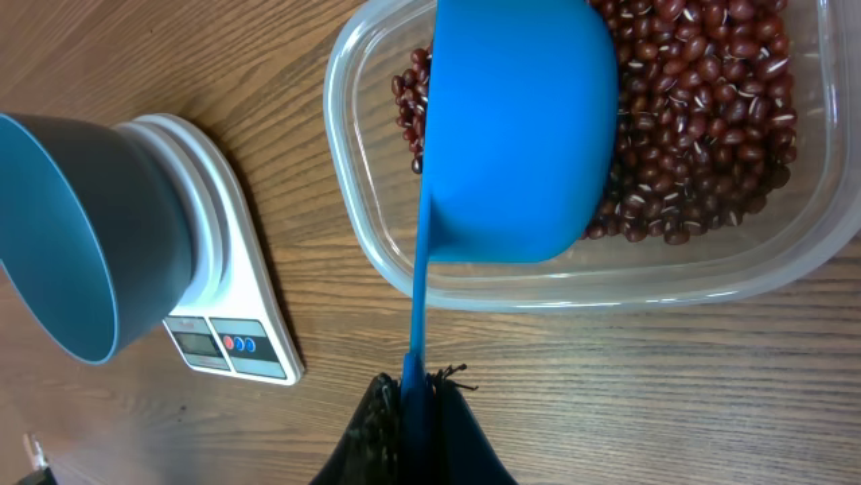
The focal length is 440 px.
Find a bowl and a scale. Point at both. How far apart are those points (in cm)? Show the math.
Bowl: pixel (740, 262), depth ≈ 12.2 cm
Scale: pixel (225, 328), depth ≈ 34.9 cm
Offset across the image ≈ 25.8 cm
Depth offset = 34.9 - 12.2 = 22.7 cm
Total distance = √(offset across the image² + depth offset²) = √(25.8² + 22.7²) = 34.4 cm
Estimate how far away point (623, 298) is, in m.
0.137
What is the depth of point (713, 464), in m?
0.207
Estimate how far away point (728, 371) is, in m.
0.192
